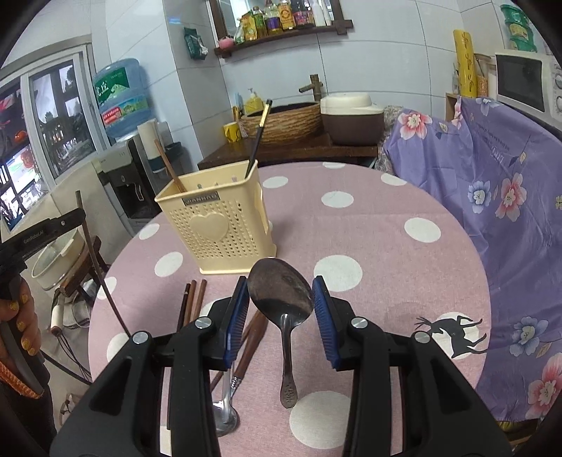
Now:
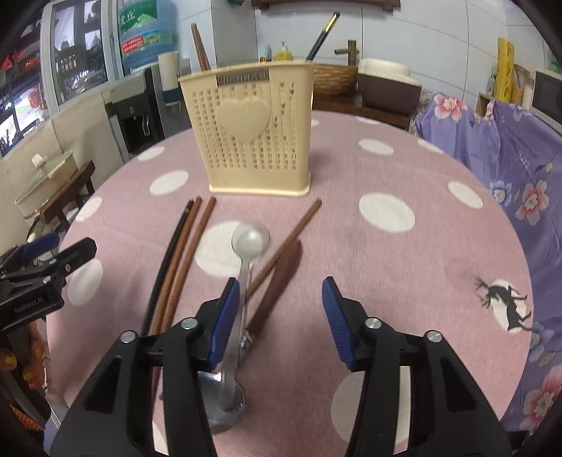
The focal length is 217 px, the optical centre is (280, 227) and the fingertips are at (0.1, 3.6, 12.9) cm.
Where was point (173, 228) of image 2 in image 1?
[179, 308]
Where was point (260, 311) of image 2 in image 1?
[241, 363]
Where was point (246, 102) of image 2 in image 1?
[208, 215]
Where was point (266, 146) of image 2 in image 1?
[232, 242]
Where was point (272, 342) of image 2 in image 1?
[251, 382]
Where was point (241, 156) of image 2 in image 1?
[216, 250]
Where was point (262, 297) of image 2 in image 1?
[243, 354]
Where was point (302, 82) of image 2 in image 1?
[244, 197]
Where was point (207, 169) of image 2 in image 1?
[195, 258]
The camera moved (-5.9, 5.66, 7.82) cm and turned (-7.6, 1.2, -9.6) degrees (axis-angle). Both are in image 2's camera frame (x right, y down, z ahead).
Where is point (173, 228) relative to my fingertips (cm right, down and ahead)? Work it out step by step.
In image 1: (179, 308)
Lens distortion: too large to triangulate
Depth by eye ≈ 23.4 cm
Right of the camera ≈ -12.7 cm
Down from the camera ≈ 0.1 cm
From the fingertips = (right, down, depth) - fingertips = (-12.7, 0.1, 23.4) - (0.1, 3.6, 12.9) = (-12.8, -3.5, 10.5) cm
Would closing now pinch that exact spot? no
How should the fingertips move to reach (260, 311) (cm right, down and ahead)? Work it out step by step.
In image 1: (241, 363)
Lens distortion: too large to triangulate
Depth by eye ≈ 15.2 cm
Right of the camera ≈ -1.6 cm
Down from the camera ≈ 6.3 cm
From the fingertips = (right, down, depth) - fingertips = (-1.6, 6.3, 15.2) - (0.1, 3.6, 12.9) = (-1.7, 2.7, 2.3) cm
Would closing now pinch that exact spot? no
